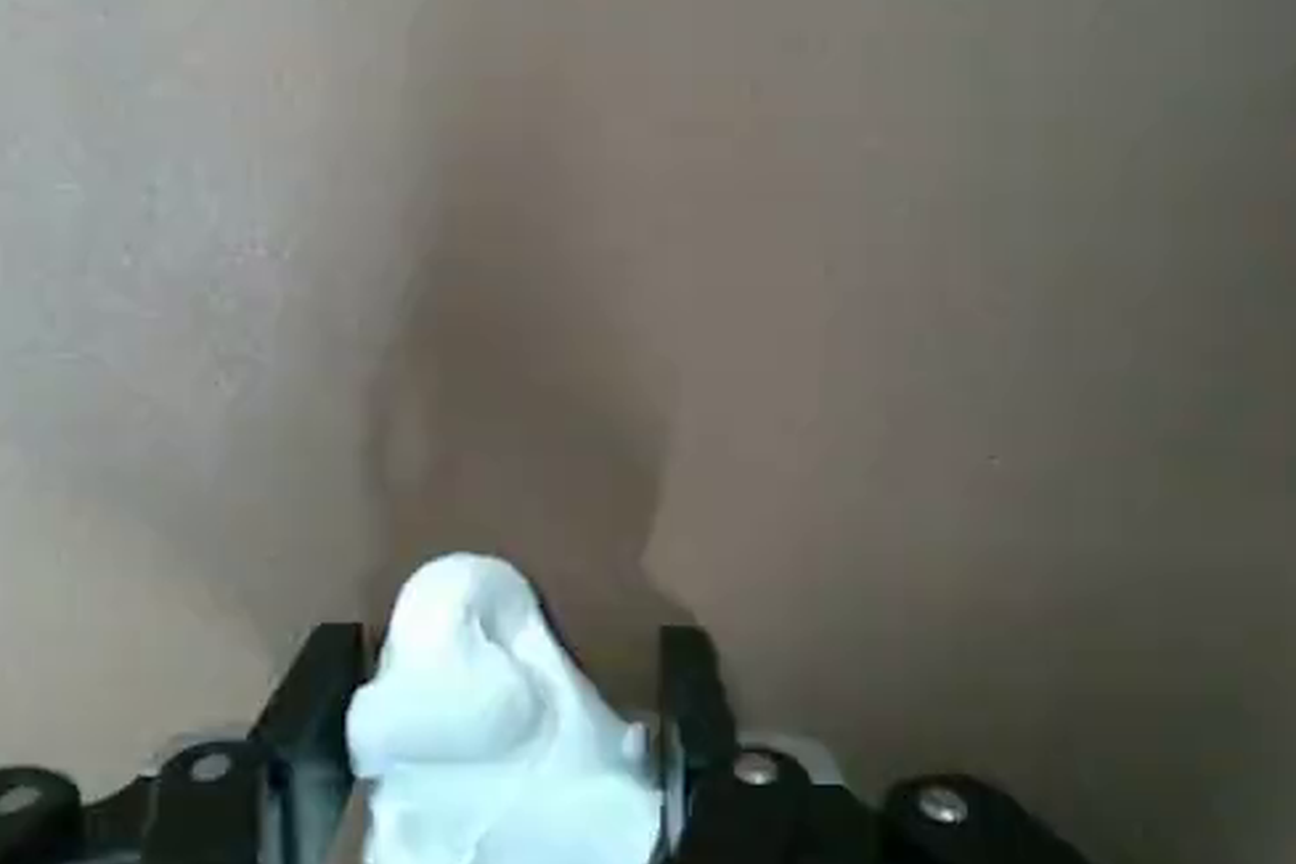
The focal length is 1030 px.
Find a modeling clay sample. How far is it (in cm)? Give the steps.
Pixel: (494, 754)
Opposite edges: (351, 752), (646, 722)
Apparent size = sqrt((646 - 351)**2 + (752 - 722)**2) = 297 px
Actual size ~ 4.0 cm
Depth = focal length * actual size / apparent size = 1030 * 4.0 / 297 = 13.9 cm
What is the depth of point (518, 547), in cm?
15.3
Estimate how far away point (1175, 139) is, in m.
0.12
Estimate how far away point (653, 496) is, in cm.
14.7
